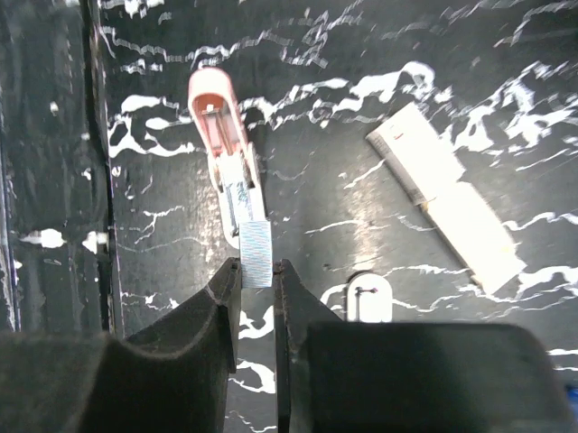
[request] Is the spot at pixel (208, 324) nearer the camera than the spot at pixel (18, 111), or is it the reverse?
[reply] The spot at pixel (208, 324)
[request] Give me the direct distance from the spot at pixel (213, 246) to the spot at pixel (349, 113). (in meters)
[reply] 0.125 m
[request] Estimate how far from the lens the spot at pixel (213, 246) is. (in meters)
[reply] 0.261 m
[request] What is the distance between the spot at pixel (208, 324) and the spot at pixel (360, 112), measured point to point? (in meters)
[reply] 0.205 m
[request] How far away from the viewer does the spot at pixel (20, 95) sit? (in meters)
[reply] 0.264 m
